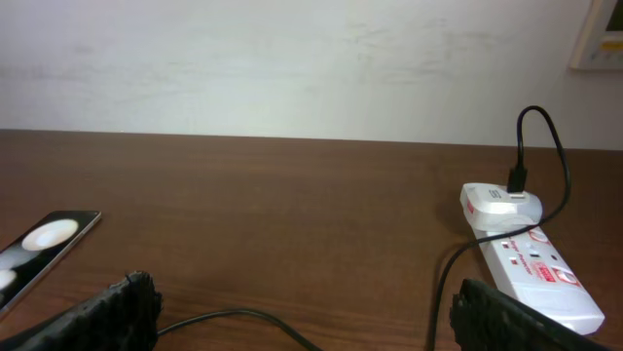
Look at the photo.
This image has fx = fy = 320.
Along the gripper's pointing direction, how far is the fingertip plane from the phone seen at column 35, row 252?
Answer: 21.2 cm
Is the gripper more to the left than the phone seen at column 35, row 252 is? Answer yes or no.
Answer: No
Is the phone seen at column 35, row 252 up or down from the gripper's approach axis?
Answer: Down
